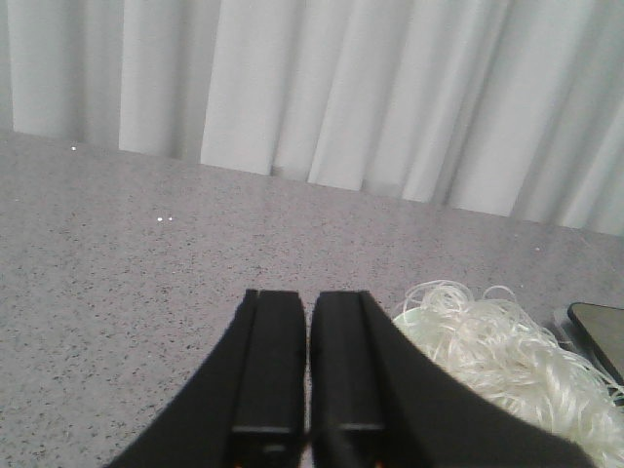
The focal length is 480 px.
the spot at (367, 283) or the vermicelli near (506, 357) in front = vermicelli near (506, 357)
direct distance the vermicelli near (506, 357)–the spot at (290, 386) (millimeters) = 297
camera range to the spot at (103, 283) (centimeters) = 42.2
